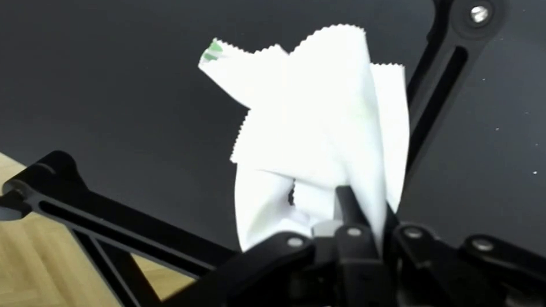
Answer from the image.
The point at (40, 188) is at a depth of 0.309 m.
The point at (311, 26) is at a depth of 0.422 m.
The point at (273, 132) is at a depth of 0.201 m.
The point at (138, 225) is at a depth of 0.336 m.
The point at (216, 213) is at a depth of 0.524 m.
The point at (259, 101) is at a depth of 0.201 m.
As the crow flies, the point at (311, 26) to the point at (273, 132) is 0.253 m.
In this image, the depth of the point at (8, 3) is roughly 0.452 m.
